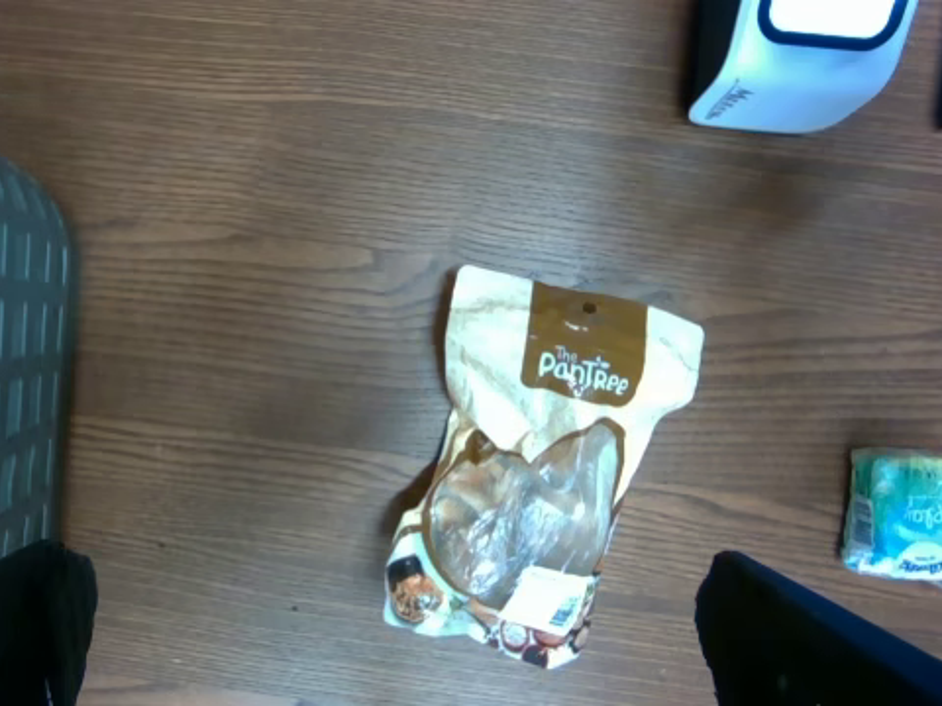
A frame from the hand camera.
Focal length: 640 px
After a horizontal flip of the picture, which one should I tell a viewer is the rightmost, the barcode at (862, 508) or the packet at (570, 361)?
[a] the packet
[b] the barcode
a
After rotating the frame by 180°, which direction from the packet at (570, 361), left or right, would you look to find the barcode?
[a] left
[b] right
a
Sorting by position in the frame with the highest in the image listed first, which of the barcode or the packet at (570, 361) comes first?
[a] the packet
[b] the barcode
a
